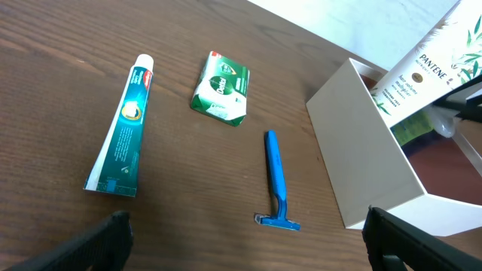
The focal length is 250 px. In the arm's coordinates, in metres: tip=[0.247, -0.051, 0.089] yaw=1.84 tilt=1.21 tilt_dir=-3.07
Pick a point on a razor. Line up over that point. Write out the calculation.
Razor: pixel (276, 220)
Where the gripper would land: below the picture
Gap right in the picture ≈ 0.082 m
Gap up in the picture ≈ 0.047 m
Picture right, in the arm's axes = (cos(yaw), sin(yaw)) = (cos(1.84), sin(1.84)) = (-0.266, 0.964)
Picture up, in the arm's axes = (-sin(yaw), cos(yaw)) = (-0.964, -0.266)
Move = gap right * picture right + gap up * picture up = 0.082 * (-0.266, 0.964) + 0.047 * (-0.964, -0.266) = (-0.067, 0.067) m
New position = tip + move = (0.247, -0.051) + (-0.067, 0.067) = (0.180, 0.016) m
Length of the move = sqrt((-0.067)^2 + 0.067^2) = 0.095 m
Lined up to begin with (within 0.02 m)? 0.095 >= 0.02, so no
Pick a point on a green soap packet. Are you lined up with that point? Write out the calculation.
Green soap packet: pixel (220, 100)
Where the gripper would land: below the picture
Gap right in the picture ≈ 0.014 m
Gap up in the picture ≈ 0.156 m
Picture right, in the arm's axes = (cos(yaw), sin(yaw)) = (cos(1.84), sin(1.84)) = (-0.266, 0.964)
Picture up, in the arm's axes = (-sin(yaw), cos(yaw)) = (-0.964, -0.266)
Move = gap right * picture right + gap up * picture up = 0.014 * (-0.266, 0.964) + 0.156 * (-0.964, -0.266) = (-0.154, -0.028) m
New position = tip + move = (0.247, -0.051) + (-0.154, -0.028) = (0.093, -0.079) m
Length of the move = sqrt((-0.154)^2 + (-0.028)^2) = 0.157 m
Lined up (within 0.02 m)? 0.157 >= 0.02, so no
